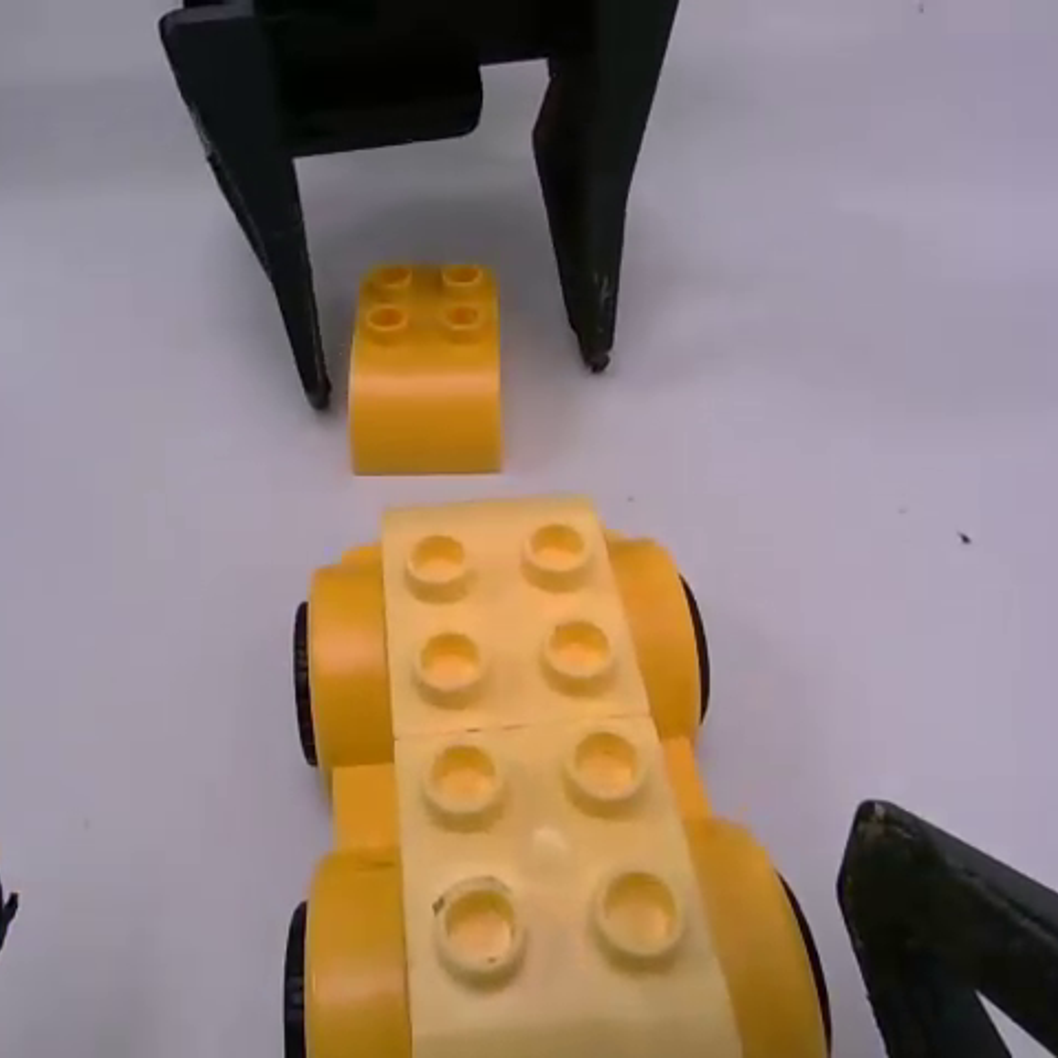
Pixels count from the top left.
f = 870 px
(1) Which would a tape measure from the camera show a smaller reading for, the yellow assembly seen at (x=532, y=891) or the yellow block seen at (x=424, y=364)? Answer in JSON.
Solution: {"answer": "the yellow assembly"}
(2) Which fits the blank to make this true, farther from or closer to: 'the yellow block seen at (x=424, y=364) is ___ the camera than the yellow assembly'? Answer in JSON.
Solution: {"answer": "farther from"}
